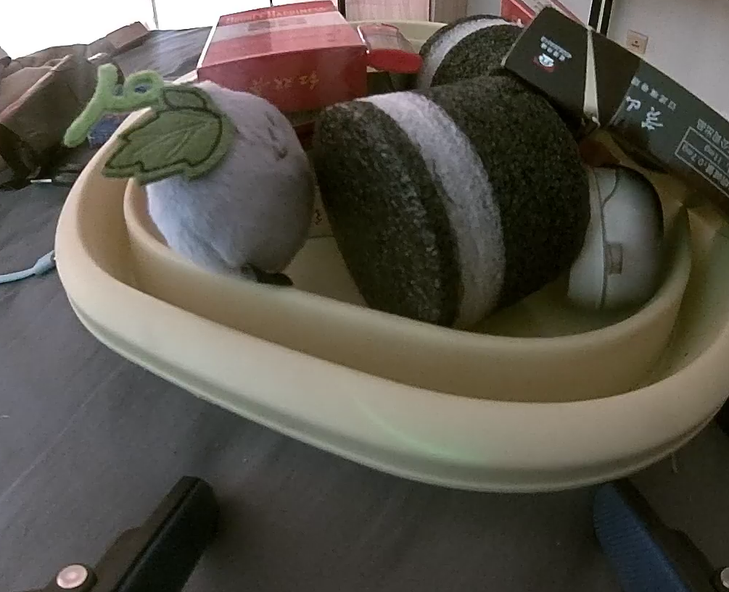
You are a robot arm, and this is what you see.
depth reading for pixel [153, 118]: 0.089 m
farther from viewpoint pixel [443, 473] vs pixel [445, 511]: Pixel [445, 511]
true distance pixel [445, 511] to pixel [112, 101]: 0.128 m
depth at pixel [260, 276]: 0.106 m
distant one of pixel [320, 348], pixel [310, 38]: Pixel [310, 38]
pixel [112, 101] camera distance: 0.086 m
